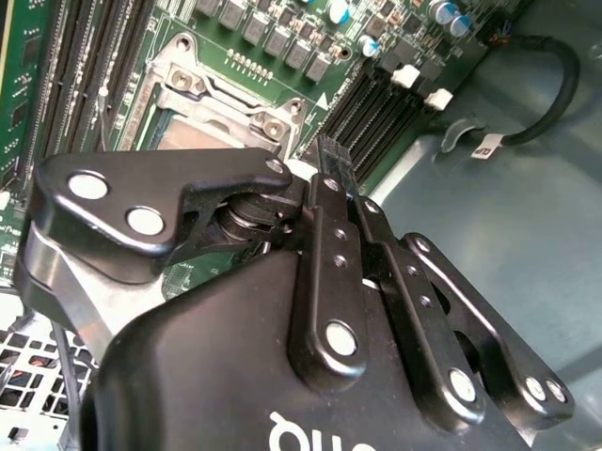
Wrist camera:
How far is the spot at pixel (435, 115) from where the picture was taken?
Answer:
19.0 cm
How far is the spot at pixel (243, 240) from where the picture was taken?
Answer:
11.6 cm
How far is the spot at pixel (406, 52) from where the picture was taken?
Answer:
16.5 cm
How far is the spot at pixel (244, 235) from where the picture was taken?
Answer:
11.6 cm
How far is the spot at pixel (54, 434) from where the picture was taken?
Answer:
20.6 cm
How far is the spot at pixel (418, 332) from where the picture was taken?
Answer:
8.0 cm
